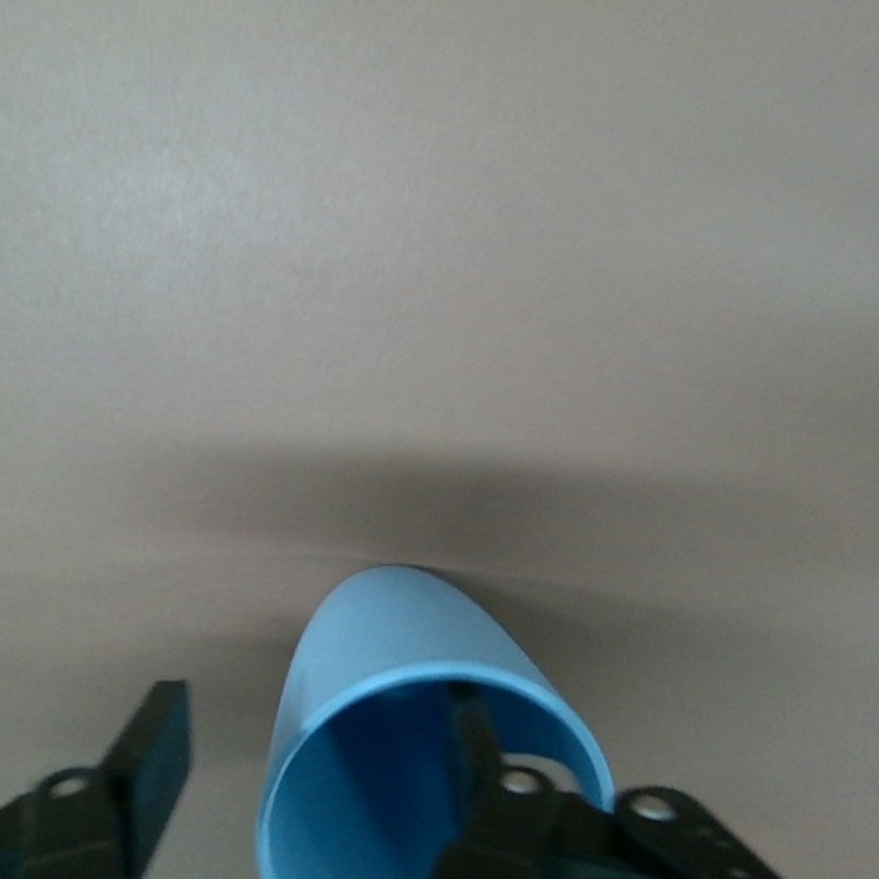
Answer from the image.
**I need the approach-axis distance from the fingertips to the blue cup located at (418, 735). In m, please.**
~0.067 m

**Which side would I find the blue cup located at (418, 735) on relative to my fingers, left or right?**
right

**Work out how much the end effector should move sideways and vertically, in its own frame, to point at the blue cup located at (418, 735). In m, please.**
right by 0.030 m / down by 0.039 m

